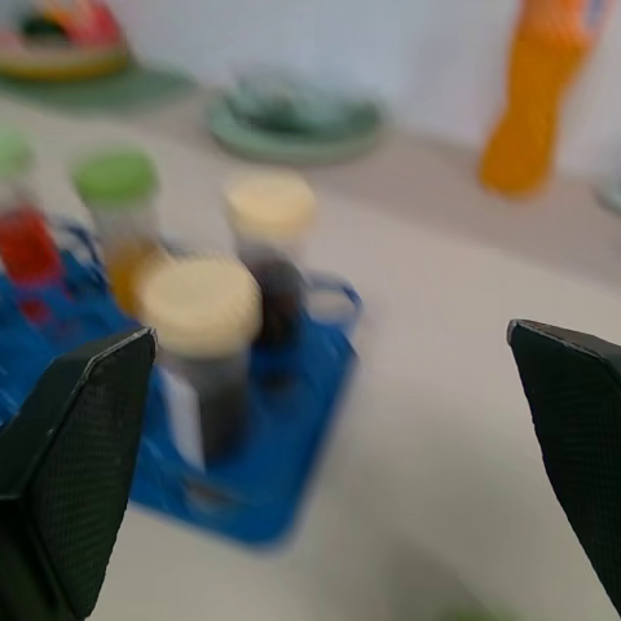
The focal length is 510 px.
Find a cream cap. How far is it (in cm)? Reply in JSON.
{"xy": [202, 303], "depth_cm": 14.5}
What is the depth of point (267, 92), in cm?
51.8
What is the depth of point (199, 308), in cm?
14.3
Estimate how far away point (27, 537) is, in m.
0.057
